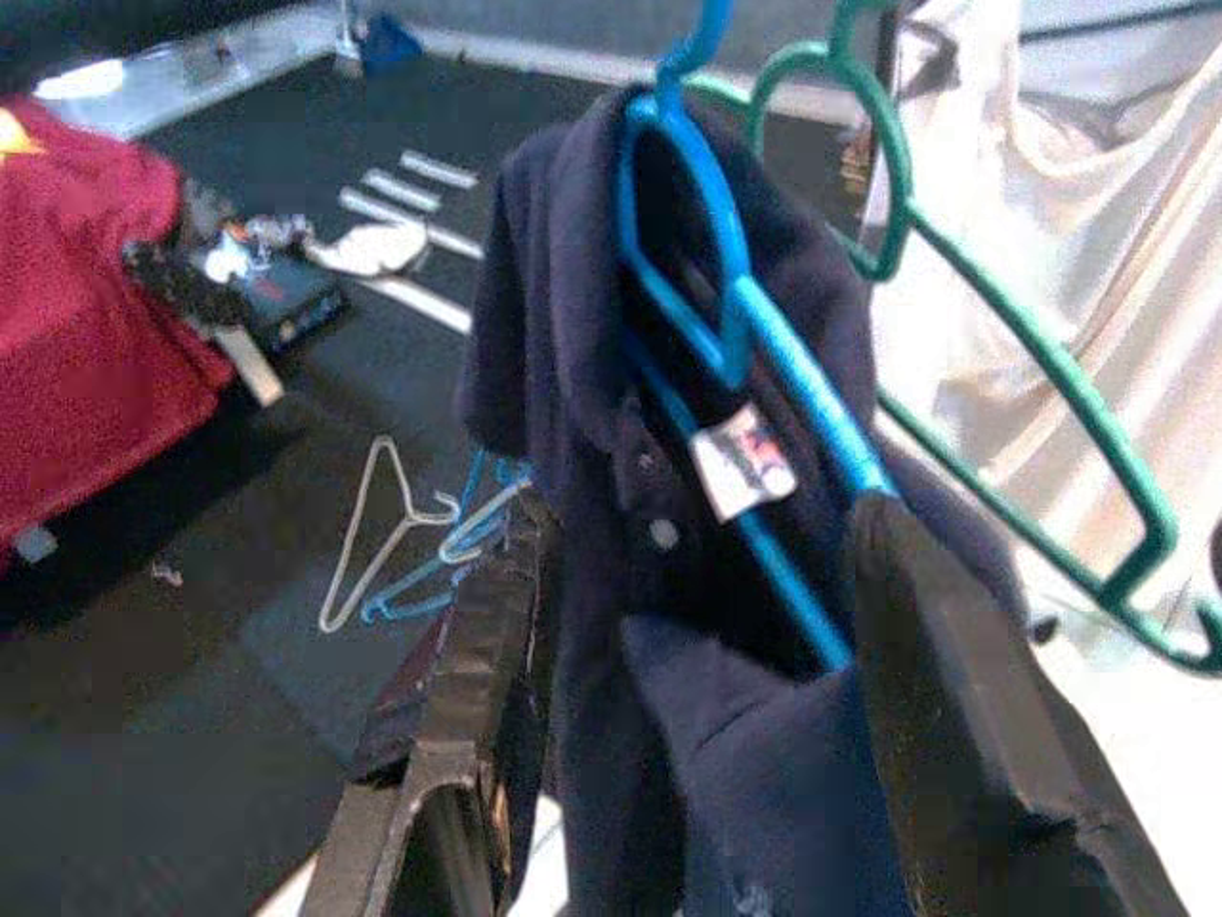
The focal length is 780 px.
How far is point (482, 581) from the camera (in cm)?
8.2
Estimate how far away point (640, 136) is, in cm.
22.8
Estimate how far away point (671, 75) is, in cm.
20.5
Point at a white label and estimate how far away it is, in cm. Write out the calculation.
Pixel: (745, 469)
Endpoints: (703, 482), (777, 445)
Apparent size = √((777 − 703)² + (482 − 445)²) = 83 px
True size ≈ 2.5 cm
Distance from the camera = focal length × true size ÷ apparent size = 780 × 2.5 ÷ 83 = 23.5 cm
